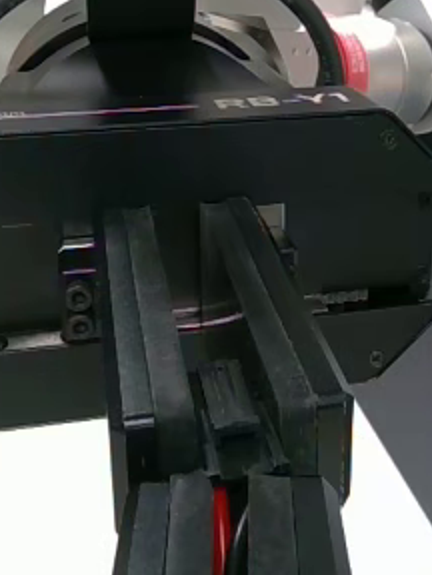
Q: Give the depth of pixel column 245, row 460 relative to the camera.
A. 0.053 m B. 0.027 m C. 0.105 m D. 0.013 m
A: C
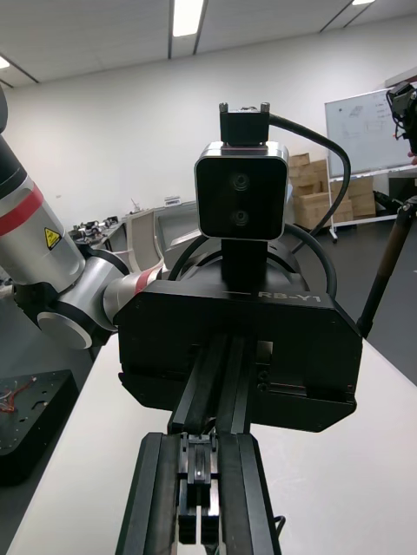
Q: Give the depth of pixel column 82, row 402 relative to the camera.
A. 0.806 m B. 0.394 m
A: A
